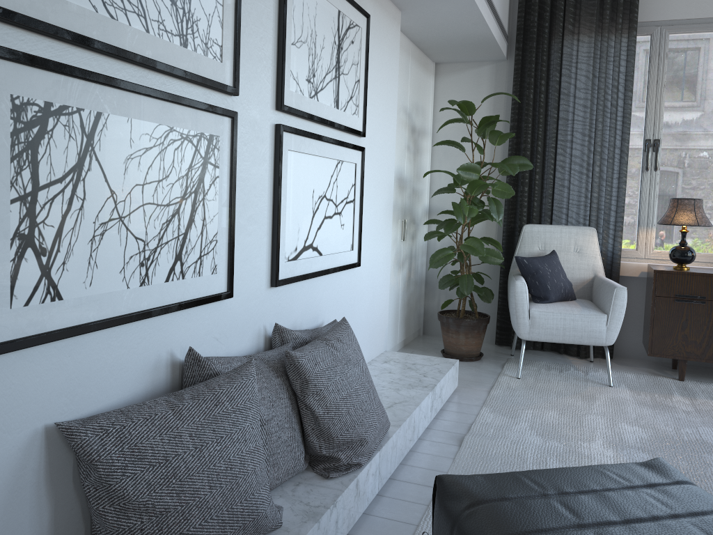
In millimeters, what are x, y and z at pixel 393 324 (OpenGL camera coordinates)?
(223, -492, -3695)

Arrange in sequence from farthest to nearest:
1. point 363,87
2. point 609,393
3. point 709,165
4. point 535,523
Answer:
1. point 709,165
2. point 609,393
3. point 363,87
4. point 535,523

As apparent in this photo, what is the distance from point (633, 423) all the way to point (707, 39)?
241 cm

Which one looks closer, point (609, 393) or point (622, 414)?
point (622, 414)

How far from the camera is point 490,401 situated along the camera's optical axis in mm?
2911

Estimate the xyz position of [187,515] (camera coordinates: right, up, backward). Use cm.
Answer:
(-34, -55, -125)

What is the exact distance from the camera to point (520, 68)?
12.9 ft

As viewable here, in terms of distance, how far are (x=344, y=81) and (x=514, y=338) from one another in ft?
6.93

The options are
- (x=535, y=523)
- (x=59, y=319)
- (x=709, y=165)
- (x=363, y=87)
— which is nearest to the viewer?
(x=535, y=523)

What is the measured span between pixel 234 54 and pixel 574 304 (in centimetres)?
248

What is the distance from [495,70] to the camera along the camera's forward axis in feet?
13.5

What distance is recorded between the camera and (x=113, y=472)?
1.19m

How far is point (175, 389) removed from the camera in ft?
5.11

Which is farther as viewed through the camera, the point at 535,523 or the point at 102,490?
the point at 102,490

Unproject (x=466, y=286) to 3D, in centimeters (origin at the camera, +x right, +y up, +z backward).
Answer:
(63, -25, -353)

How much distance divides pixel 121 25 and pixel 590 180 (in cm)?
318

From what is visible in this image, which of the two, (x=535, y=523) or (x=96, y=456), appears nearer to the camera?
(x=535, y=523)

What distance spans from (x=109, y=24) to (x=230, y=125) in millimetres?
485

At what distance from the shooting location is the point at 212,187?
1.63 m

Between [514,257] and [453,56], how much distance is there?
55.8 inches

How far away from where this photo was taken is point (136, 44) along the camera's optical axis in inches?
52.3

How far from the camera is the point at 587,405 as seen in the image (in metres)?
2.90

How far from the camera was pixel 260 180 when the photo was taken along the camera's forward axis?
1.89m
